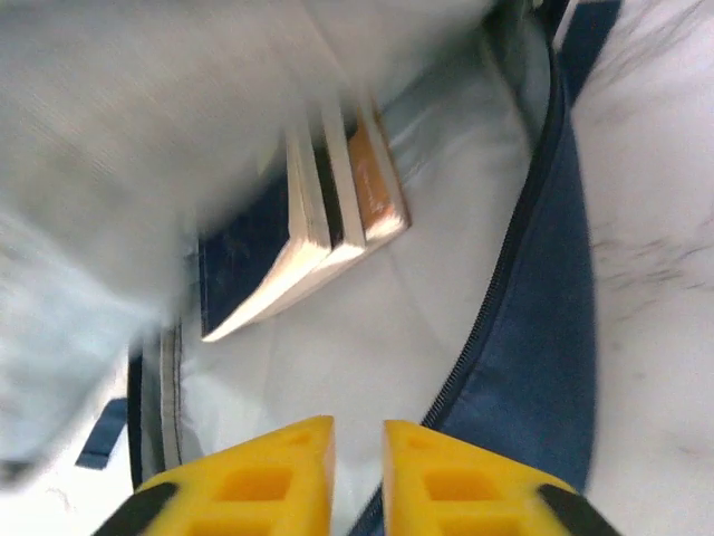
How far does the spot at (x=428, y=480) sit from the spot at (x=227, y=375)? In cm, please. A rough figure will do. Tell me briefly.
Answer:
Around 29 centimetres, point to point.
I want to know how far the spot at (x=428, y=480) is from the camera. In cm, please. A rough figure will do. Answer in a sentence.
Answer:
It's 7 centimetres away.
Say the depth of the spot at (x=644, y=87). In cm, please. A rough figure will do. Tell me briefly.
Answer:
Estimated at 22 centimetres.
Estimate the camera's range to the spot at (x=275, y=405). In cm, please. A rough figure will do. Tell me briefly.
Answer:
Looks like 30 centimetres.
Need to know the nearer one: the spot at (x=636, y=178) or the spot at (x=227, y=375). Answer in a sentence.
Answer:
The spot at (x=636, y=178) is the nearer one.
